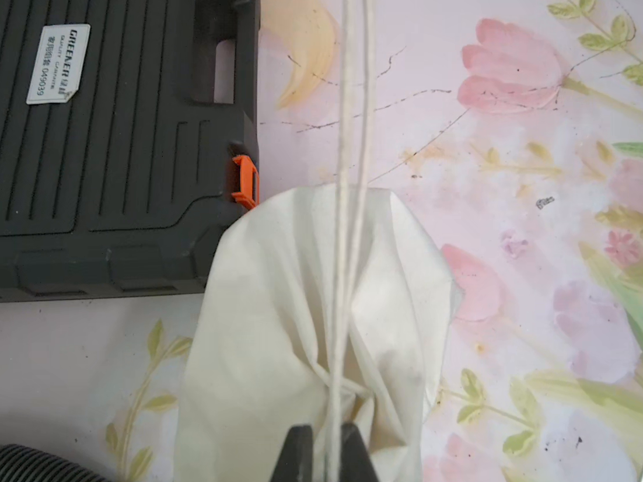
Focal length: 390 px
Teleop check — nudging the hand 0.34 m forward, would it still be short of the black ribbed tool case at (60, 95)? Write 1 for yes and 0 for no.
0

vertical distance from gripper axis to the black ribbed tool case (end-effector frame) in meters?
Up by 0.03 m

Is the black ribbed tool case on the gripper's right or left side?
Left

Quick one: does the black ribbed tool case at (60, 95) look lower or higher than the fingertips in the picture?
Higher

